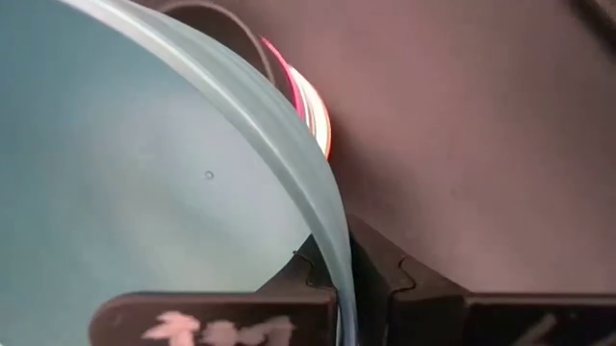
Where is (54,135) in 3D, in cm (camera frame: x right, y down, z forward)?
(-10.1, -1.5, 12.3)

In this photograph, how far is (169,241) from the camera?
0.14 meters

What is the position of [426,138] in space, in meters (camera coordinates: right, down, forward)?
(0.136, -0.041, 0.359)

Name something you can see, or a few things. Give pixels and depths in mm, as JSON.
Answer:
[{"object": "teal plastic bowl", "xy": [144, 173], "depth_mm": 134}]

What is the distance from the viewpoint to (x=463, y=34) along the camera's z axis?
0.35m

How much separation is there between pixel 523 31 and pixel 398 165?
19.4 centimetres

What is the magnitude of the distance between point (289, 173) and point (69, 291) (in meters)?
0.13

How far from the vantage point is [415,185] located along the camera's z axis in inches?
14.29

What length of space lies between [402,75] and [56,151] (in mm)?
336

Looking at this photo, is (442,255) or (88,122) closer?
(88,122)

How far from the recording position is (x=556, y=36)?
328 millimetres

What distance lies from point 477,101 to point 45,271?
39.0cm

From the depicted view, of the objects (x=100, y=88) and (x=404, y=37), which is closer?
(x=100, y=88)

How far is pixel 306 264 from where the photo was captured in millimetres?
69

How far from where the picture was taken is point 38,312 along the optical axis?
13.3cm

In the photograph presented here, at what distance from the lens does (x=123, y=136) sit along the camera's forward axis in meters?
0.13

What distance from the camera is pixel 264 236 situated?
0.13 meters

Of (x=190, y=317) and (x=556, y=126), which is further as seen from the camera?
(x=556, y=126)
